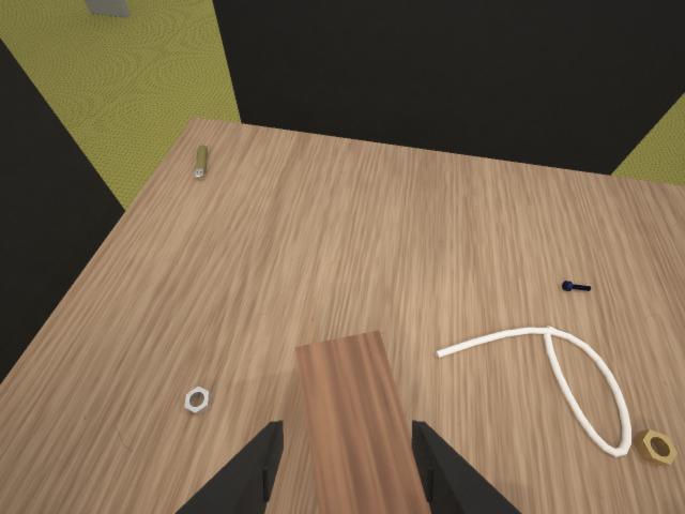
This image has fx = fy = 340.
the nut at x=660, y=444 target offset from the jaw tips: Right by 0.226 m, down by 0.084 m and forward by 0.116 m.
TCP line-up move for the bolt at x=571, y=286: Right by 0.206 m and up by 0.016 m.
gripper tip distance to the block at x=358, y=429: 0.070 m.
left or right from the gripper to the plug at x=201, y=162: Left.
which closer to hand, the spot at x=492, y=183 or the nut at x=194, y=395: The nut at x=194, y=395.
tool tip to the bolt at x=571, y=286 along axis: 0.196 m.
